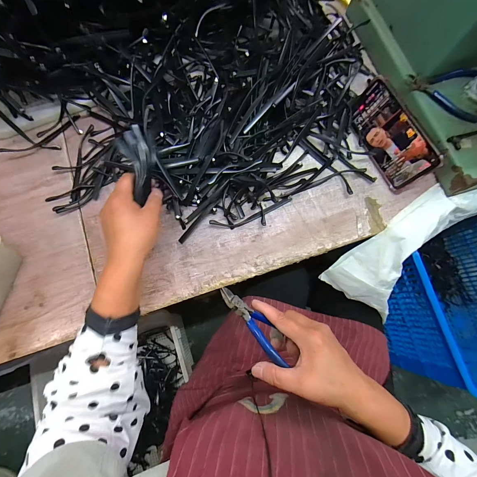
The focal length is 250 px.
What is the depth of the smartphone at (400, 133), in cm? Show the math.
Opposite edges: (361, 93), (418, 177)
Real span across the line of sight: about 15.8 cm
Span in the image = sqrt((418 - 361)^2 + (177 - 93)^2) = 102 px
Distance = focal length * real span / span in the image = 250 * 15.8 / 102 = 38.7 cm
